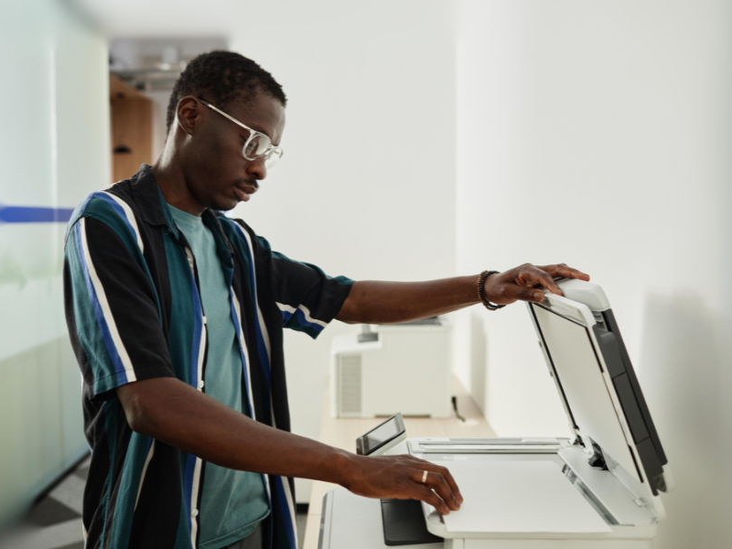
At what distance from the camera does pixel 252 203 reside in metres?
3.35

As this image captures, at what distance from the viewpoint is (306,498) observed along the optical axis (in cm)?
334

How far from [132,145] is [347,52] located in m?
3.36

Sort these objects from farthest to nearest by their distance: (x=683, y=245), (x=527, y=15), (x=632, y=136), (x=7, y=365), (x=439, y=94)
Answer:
(x=439, y=94), (x=7, y=365), (x=527, y=15), (x=632, y=136), (x=683, y=245)

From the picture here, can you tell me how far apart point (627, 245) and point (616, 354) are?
467mm

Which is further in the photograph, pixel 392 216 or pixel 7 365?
pixel 392 216

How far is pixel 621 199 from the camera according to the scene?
1268 millimetres

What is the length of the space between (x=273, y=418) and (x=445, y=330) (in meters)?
1.39

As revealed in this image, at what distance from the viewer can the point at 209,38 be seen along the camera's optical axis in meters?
4.30

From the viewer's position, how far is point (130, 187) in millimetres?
1046

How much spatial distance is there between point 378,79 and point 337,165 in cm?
47

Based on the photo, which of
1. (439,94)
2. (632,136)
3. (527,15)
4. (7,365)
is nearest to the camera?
(632,136)

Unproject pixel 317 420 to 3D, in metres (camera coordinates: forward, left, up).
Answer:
(3.39, 0.25, -0.74)

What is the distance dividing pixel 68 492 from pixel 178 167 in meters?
2.63

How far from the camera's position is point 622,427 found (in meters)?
0.87

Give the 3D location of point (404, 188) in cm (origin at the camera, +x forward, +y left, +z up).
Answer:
(336, -19, 43)

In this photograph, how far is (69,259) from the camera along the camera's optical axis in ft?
2.97

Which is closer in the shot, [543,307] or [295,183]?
[543,307]

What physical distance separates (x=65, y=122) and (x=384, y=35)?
166 centimetres

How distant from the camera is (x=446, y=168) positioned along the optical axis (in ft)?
11.0

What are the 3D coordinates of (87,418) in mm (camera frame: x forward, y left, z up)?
(1012, 437, -226)

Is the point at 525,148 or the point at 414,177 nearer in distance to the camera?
the point at 525,148

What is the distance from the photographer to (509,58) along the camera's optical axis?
2210mm
